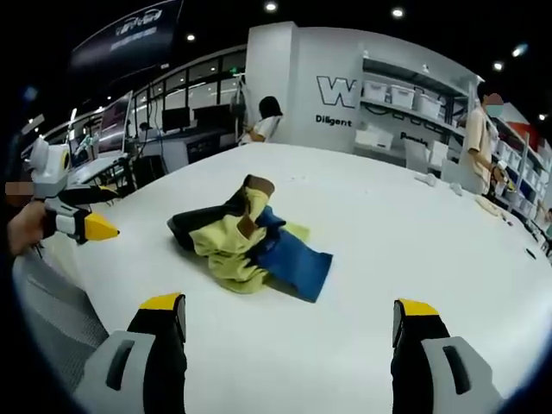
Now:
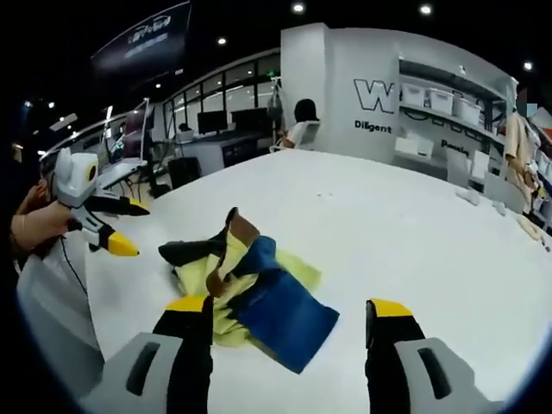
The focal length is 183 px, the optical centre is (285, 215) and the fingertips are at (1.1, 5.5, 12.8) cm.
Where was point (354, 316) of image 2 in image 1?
[344, 262]
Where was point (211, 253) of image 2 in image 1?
[227, 214]
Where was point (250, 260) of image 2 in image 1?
[260, 217]
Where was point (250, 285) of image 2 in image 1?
[262, 237]
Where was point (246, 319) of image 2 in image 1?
[265, 262]
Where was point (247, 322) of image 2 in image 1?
[267, 264]
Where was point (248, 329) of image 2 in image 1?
[267, 272]
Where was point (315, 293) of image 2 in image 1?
[309, 244]
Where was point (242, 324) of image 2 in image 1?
[262, 268]
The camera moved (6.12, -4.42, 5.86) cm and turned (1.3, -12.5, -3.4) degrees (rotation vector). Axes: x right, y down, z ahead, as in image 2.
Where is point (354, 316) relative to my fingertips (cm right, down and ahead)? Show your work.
Same point in image 1: (344, 262)
Lens distortion: too large to triangulate
Depth ~ 19.2 cm
Right of the camera ~ 8.6 cm
Down from the camera ~ 12.6 cm
Offset = (right, down, depth) - fingertips = (8.6, 12.6, 19.2) - (1.1, 5.5, 12.8) = (7.5, 7.1, 6.4) cm
Between the fingers? no
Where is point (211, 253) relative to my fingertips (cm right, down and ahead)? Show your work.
Same point in image 1: (227, 214)
Lens distortion: small
Without the rotation = (227, 214) rotated by (-1.3, 12.5, 3.4) degrees = (269, 216)
Parallax in x = 269 - 211 = 58 px
Pixels from centre = 269 - 285 = -16 px
Depth = (focal length * move right - pixels from centre * move ahead) / parallax = (183 * 6.12 - (-16) * 5.86) / 58 = (1119.96 - (-93.76)) / 58 = 1213.72 / 58 = 20.9 cm
Right of the camera ~ -9.2 cm
Down from the camera ~ 4.6 cm
Offset = (right, down, depth) - fingertips = (-9.2, 4.6, 20.9) - (1.1, 5.5, 12.8) = (-10.3, -0.9, 8.1) cm
Between the fingers? no
